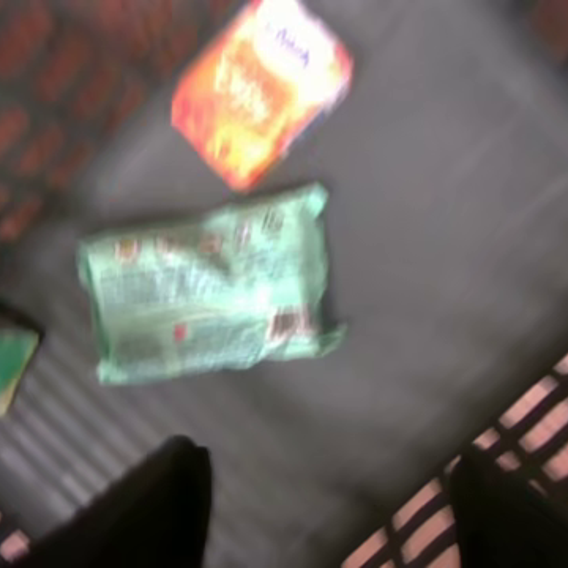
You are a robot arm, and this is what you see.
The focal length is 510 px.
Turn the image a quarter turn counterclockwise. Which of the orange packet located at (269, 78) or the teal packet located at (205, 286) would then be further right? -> the teal packet
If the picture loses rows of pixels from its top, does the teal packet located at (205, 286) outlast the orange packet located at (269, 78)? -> yes
